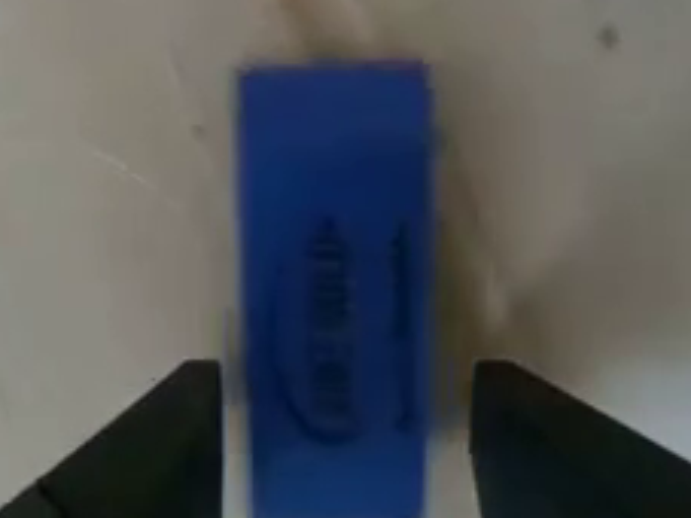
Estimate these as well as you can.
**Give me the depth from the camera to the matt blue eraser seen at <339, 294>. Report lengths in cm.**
11 centimetres.

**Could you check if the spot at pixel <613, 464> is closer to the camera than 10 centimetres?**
Yes.

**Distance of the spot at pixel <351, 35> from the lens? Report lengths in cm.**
12 centimetres.

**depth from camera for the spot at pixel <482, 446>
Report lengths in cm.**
10 centimetres.

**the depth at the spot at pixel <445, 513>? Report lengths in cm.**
13 centimetres.

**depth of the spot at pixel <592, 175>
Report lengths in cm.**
12 centimetres.

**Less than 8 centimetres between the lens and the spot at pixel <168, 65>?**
No.

